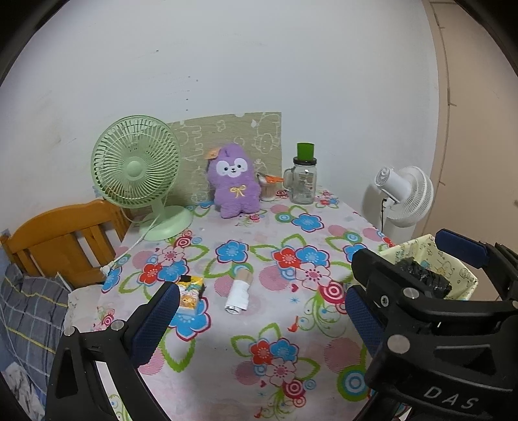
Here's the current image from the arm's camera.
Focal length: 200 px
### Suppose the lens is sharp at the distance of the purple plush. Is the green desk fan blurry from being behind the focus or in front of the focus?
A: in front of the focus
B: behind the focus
A

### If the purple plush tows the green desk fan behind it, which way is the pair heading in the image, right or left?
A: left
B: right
B

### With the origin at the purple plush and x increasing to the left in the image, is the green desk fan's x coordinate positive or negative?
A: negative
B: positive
B

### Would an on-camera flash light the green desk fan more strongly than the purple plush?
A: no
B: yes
B

